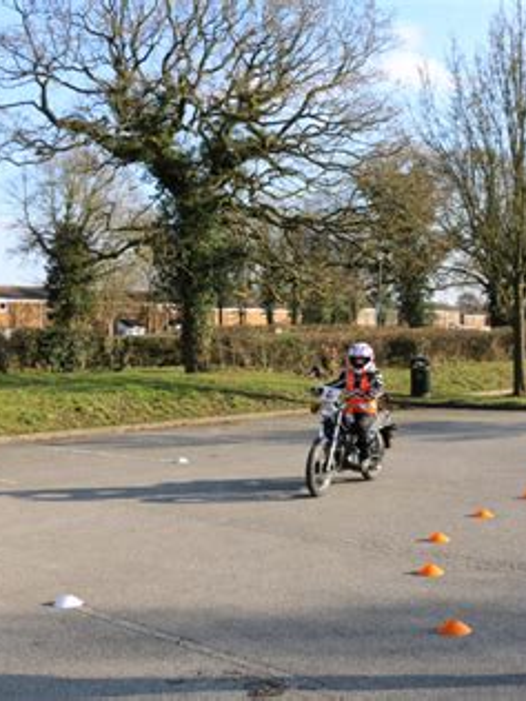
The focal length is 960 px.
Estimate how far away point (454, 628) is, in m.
5.27
